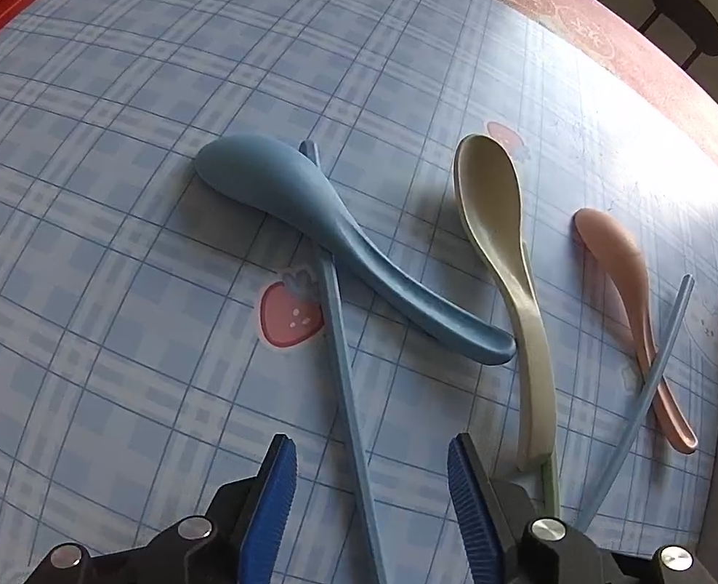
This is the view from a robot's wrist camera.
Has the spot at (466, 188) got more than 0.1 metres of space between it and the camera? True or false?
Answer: true
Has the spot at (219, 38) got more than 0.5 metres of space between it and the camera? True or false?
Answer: false
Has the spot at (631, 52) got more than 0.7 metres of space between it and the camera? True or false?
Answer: false
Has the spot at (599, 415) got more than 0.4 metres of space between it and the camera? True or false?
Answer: false
